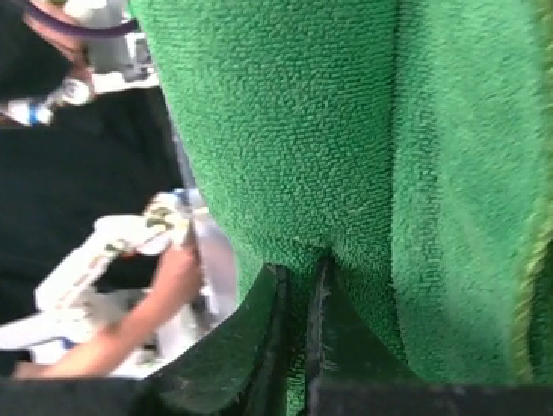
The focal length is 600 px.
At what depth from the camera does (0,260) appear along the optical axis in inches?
38.91

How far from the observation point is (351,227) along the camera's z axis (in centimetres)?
13.6

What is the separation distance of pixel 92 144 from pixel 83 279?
24.6 cm

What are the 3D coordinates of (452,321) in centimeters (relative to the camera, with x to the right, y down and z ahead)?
(3.7, 2.4, 12.3)

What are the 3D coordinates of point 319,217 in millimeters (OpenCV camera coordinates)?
(10, 2, 135)

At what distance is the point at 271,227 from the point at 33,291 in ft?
3.149

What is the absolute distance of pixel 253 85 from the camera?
12.1 cm

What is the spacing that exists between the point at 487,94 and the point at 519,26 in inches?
0.58

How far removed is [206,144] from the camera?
133 mm

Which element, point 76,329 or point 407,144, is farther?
point 76,329

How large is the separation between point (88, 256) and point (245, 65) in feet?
2.926

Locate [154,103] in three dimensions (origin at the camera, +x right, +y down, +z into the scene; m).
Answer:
(-0.221, -0.191, 1.107)

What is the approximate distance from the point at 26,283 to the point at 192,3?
0.978 meters

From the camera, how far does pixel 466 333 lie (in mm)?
117

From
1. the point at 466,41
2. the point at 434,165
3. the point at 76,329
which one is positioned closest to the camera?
the point at 466,41

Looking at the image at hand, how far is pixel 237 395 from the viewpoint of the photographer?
6.9cm

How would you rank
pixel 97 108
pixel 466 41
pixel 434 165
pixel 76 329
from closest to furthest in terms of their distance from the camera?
1. pixel 466 41
2. pixel 434 165
3. pixel 76 329
4. pixel 97 108

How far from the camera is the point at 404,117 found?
4.91 inches

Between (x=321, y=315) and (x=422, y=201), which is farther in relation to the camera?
(x=422, y=201)

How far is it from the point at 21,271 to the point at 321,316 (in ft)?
3.243

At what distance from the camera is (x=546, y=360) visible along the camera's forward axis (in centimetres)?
10.1

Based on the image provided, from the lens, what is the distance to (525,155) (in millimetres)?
90

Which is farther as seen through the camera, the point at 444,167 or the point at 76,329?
the point at 76,329
